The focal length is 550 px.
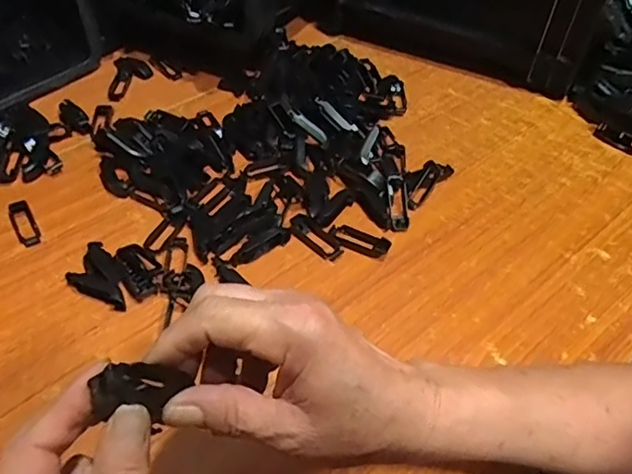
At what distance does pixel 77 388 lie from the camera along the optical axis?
0.791ft

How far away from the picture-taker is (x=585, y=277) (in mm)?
466

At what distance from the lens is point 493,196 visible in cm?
53.3

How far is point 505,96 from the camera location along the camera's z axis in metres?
0.642

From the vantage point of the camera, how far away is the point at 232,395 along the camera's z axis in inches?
9.84

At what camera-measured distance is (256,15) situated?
57.4 centimetres

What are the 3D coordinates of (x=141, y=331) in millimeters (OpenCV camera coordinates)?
(-135, 74, 423)

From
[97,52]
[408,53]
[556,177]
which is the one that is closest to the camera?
[556,177]

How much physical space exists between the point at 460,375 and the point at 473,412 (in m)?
0.021

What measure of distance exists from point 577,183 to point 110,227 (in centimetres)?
45.1

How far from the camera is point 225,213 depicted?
496 millimetres

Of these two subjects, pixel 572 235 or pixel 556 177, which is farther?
pixel 556 177

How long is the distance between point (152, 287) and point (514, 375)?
28.0 cm

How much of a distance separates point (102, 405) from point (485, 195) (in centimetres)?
41.0

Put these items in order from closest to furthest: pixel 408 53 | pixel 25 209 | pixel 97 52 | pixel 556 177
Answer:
pixel 25 209 → pixel 556 177 → pixel 97 52 → pixel 408 53

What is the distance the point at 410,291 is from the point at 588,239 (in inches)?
7.09

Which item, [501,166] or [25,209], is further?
[501,166]

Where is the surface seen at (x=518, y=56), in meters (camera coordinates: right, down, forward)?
(0.239, -0.212, 0.642)

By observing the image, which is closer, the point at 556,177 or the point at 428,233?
the point at 428,233

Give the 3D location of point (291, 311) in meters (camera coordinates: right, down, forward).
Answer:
(-0.011, 0.033, 0.242)

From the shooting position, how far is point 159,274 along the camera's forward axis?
17.37 inches

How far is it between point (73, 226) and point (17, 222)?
0.049 metres

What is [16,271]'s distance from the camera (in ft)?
1.478
